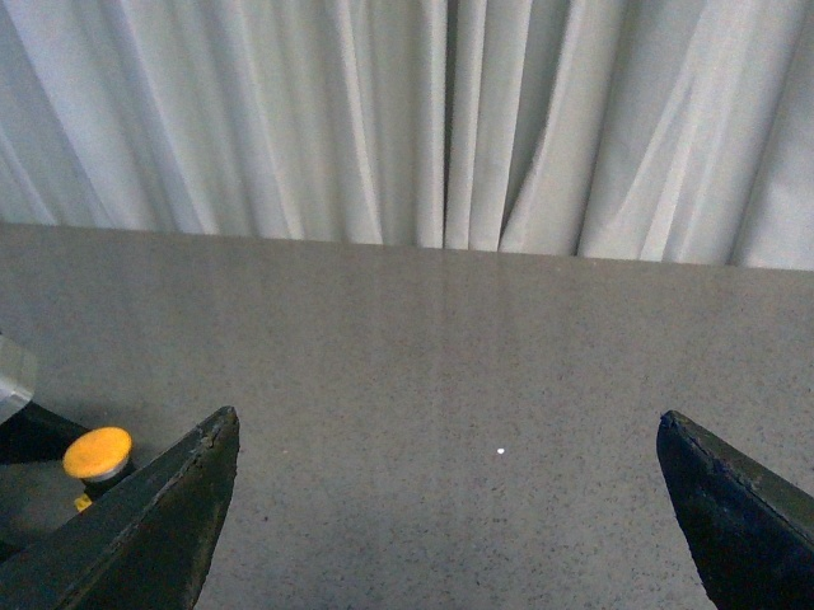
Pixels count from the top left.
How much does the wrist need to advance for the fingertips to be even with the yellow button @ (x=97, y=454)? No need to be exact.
About 15 cm
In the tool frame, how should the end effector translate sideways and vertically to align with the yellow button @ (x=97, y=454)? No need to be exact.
Left: 20 cm and down: 16 cm
